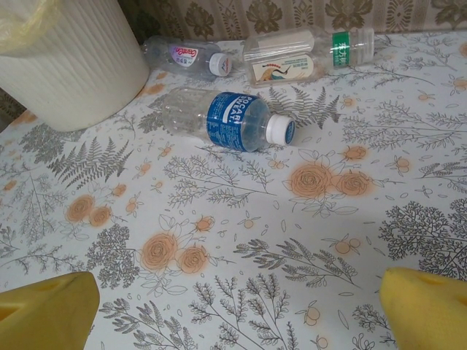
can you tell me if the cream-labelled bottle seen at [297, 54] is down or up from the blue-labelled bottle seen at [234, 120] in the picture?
Up
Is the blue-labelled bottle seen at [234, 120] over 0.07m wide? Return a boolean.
False
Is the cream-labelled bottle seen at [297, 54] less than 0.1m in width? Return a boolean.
True
